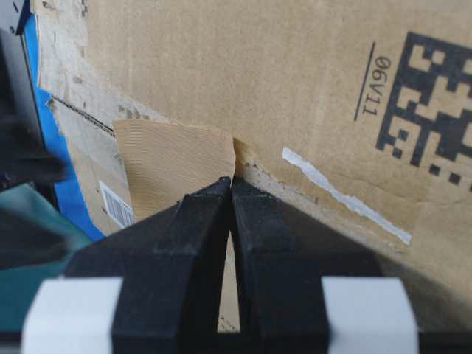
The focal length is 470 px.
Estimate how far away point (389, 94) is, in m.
0.083
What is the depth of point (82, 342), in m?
0.059
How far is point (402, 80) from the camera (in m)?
0.081
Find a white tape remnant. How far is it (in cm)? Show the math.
Location: (363, 209)
Endpoints: (282, 152), (409, 243)
Size in the image = sqrt((409 - 282)**2 + (243 - 152)**2) = 156 px
Physical size ~ 3.4 cm
Distance from the camera = focal length * physical size / size in the image = 470 * 3.4 / 156 = 10.2 cm
